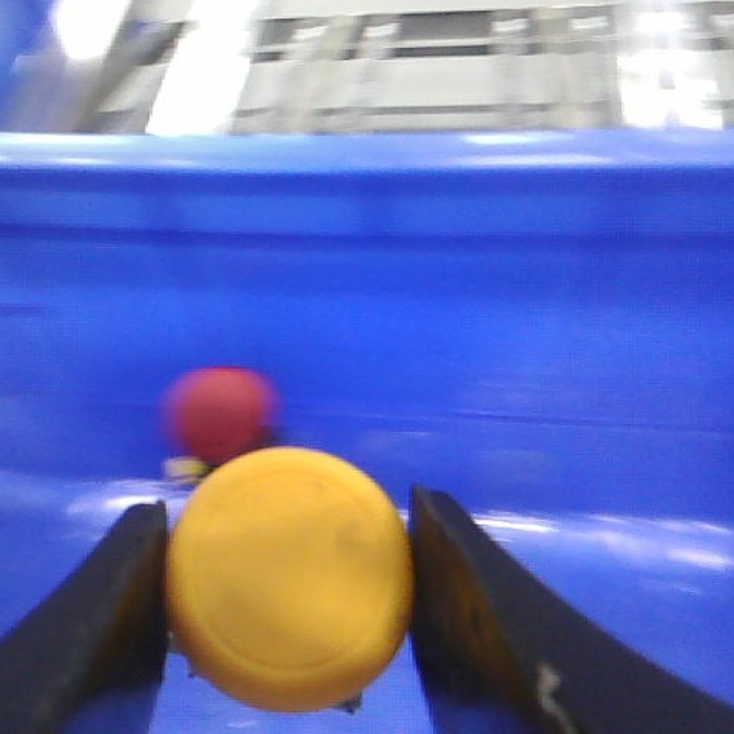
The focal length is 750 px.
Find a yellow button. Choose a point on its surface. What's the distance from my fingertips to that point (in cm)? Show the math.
Where the fingertips would meet: pixel (289, 553), depth ≈ 11.7 cm
Yellow button: pixel (290, 563), depth ≈ 10.5 cm
Forward = object depth - fingertip depth = 10.5 - 11.7 = -1.2 cm
Right of the fingertips ≈ 0.0 cm
Down from the fingertips ≈ -0.2 cm
Distance = √(forward² + right² + down²) = √((-1.2)² + 0.0² + (-0.2)²) = 1.2 cm
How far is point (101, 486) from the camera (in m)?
0.34
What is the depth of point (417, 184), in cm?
21.4
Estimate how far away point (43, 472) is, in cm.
34.5
